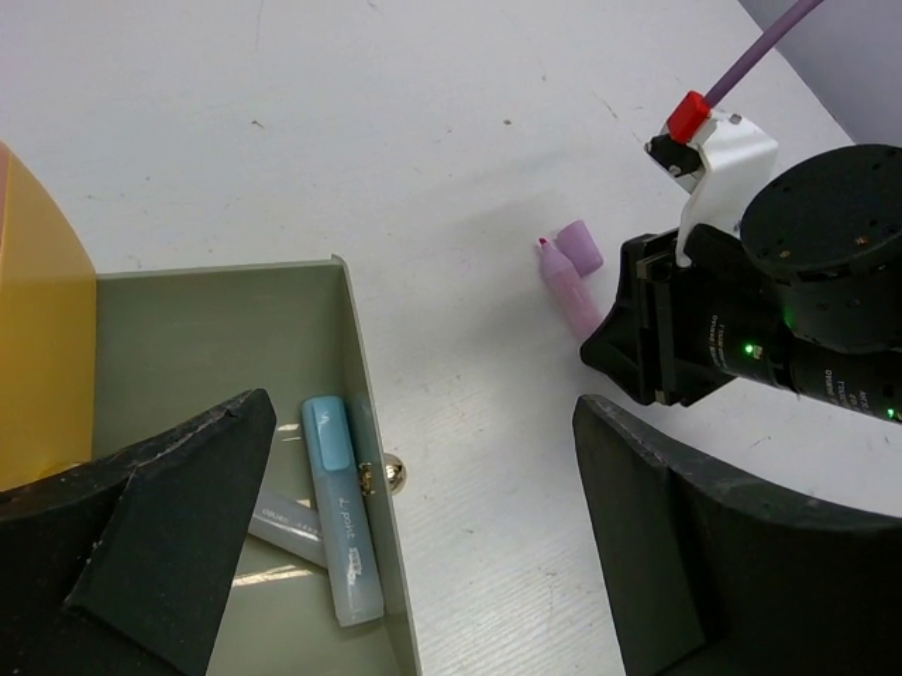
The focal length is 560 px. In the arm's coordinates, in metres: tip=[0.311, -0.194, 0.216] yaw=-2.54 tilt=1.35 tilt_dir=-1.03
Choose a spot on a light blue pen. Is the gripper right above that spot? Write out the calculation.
Light blue pen: pixel (355, 585)
Where the gripper would land: (351, 503)
Offset right in the picture ≈ 0.004 m
Offset up in the picture ≈ -0.039 m
Picture right, in the arm's axes = (cos(yaw), sin(yaw)) = (cos(-2.54), sin(-2.54)) = (-0.824, -0.566)
Picture up, in the arm's axes = (-sin(yaw), cos(yaw)) = (0.566, -0.824)
Move = offset right · picture right + offset up · picture up = 0.004 · (-0.824, -0.566) + (-0.039) · (0.566, -0.824) = (-0.025, 0.030) m
Target = tip + move = (0.311, -0.194) + (-0.025, 0.030) = (0.286, -0.164) m
Length of the move = √((-0.025)² + 0.030²) = 0.039 m
Lined up (within 0.02 m)? 0.039 ≥ 0.02, so no
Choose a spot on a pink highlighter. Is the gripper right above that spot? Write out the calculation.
Pink highlighter: pixel (561, 278)
Where the gripper would land: (351, 503)
Offset right in the picture ≈ 0.148 m
Offset up in the picture ≈ 0.177 m
Picture right, in the arm's axes = (cos(yaw), sin(yaw)) = (cos(-2.54), sin(-2.54)) = (-0.824, -0.566)
Picture up, in the arm's axes = (-sin(yaw), cos(yaw)) = (0.566, -0.824)
Move = offset right · picture right + offset up · picture up = 0.148 · (-0.824, -0.566) + 0.177 · (0.566, -0.824) = (-0.022, -0.230) m
Target = tip + move = (0.311, -0.194) + (-0.022, -0.230) = (0.289, -0.424) m
Length of the move = √((-0.022)² + (-0.230)²) = 0.231 m
Lined up (within 0.02 m)? 0.231 ≥ 0.02, so no
